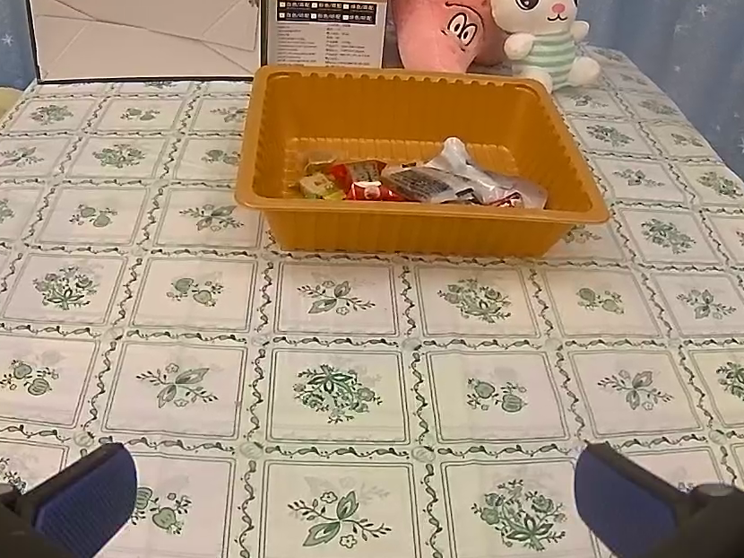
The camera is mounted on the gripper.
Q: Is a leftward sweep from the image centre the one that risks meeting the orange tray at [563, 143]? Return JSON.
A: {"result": "no"}
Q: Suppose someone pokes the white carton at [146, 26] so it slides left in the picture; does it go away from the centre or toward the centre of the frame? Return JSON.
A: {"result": "away from the centre"}
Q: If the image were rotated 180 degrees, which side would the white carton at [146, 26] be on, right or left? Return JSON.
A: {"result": "right"}
